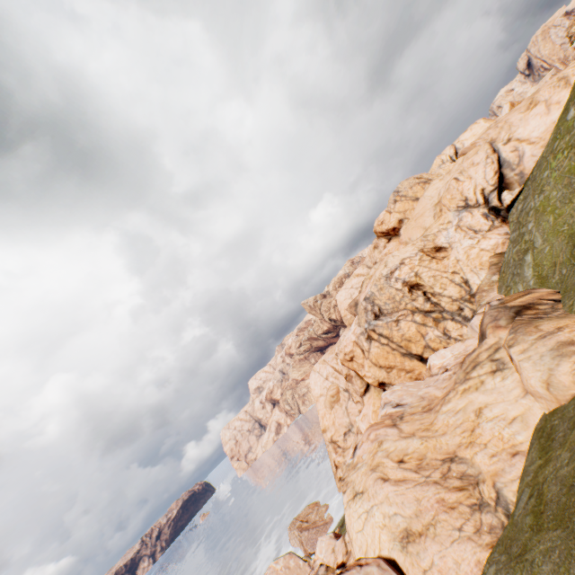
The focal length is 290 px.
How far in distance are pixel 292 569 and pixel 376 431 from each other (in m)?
26.3

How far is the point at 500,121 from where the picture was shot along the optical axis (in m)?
36.5

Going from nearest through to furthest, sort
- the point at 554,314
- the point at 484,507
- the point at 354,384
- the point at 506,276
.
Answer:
1. the point at 484,507
2. the point at 554,314
3. the point at 506,276
4. the point at 354,384

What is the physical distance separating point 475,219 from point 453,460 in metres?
32.0

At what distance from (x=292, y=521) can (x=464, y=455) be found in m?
56.8

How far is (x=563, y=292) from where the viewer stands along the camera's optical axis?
1850 centimetres

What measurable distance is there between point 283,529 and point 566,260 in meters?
71.5

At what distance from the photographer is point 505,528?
1127 cm

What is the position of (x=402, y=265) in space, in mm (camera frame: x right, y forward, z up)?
(15552, 39031, 2988)

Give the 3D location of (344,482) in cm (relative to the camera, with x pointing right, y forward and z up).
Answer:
(382, 1927, -1309)

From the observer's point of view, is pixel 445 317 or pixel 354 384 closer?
pixel 445 317

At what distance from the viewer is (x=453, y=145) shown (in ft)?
212

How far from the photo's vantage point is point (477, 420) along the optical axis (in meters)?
16.2

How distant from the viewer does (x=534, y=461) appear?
12086 mm

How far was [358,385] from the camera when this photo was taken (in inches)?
1866

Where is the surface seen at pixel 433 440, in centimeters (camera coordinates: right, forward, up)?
(872, 1717, -915)

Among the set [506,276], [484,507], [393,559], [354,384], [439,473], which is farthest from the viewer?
[354,384]

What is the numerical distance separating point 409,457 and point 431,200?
3905cm

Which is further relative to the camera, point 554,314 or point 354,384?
point 354,384

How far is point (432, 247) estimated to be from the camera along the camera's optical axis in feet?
128

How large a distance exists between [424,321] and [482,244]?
11.4 meters

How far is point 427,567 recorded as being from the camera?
12.4 metres

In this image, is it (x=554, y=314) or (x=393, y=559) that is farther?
(x=554, y=314)
